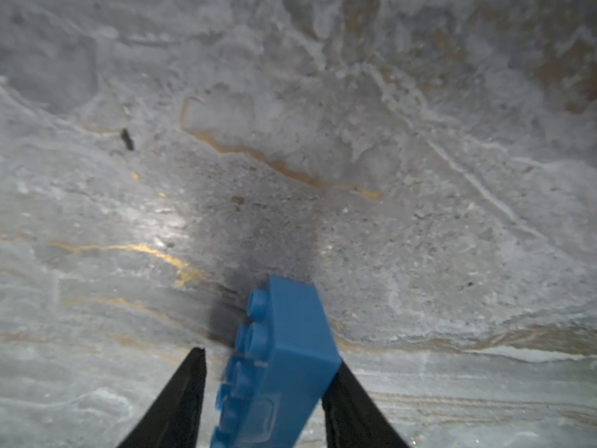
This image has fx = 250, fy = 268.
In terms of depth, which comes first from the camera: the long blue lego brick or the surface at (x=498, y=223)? the long blue lego brick
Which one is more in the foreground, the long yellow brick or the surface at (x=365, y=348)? can't see any long yellow brick
